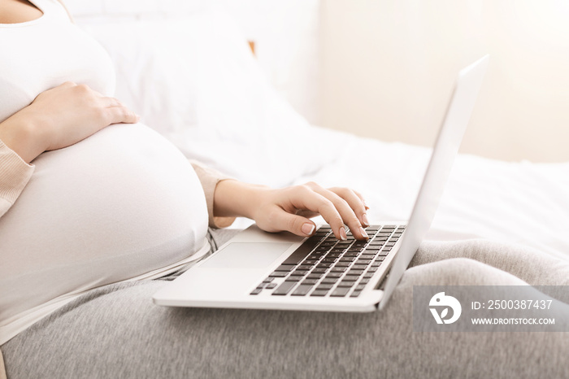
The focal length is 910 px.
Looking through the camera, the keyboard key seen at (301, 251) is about 101 centimeters away.
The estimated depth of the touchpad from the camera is 102 centimeters.
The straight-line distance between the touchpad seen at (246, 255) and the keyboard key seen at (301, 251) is 6 centimeters.
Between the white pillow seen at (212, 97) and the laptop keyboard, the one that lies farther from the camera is the white pillow.
